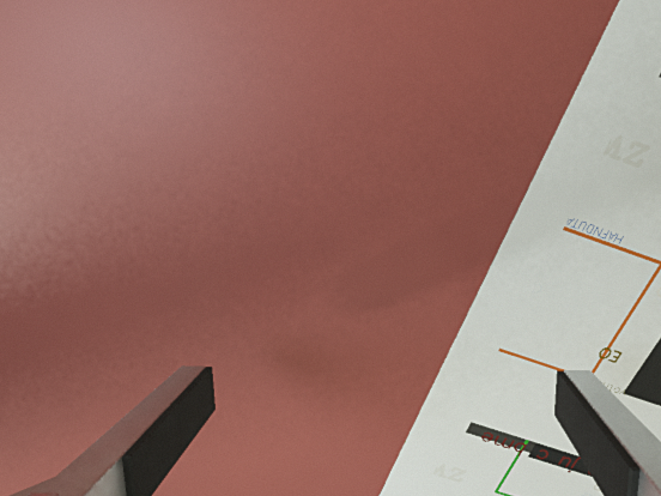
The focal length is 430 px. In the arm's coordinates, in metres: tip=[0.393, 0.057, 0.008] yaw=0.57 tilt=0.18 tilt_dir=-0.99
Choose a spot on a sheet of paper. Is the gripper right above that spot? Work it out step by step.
Sheet of paper: pixel (619, 267)
Going straight down, the gripper lands at: (384, 336)
Offset right in the picture ≈ 0.084 m
Offset up in the picture ≈ 0.029 m
Picture right, in the arm's axes = (cos(yaw), sin(yaw)) = (cos(0.57), sin(0.57)) = (0.842, 0.540)
Picture up, in the arm's axes = (-sin(yaw), cos(yaw)) = (-0.540, 0.842)
Move = offset right · picture right + offset up · picture up = 0.084 · (0.842, 0.540) + 0.029 · (-0.540, 0.842) = (0.055, 0.070) m
Goal = tip + move = (0.393, 0.057) + (0.055, 0.070) = (0.448, 0.127) m
Length of the move = √(0.055² + 0.070²) = 0.089 m
Lined up (within 0.02 m)? 0.089 ≥ 0.02, so no
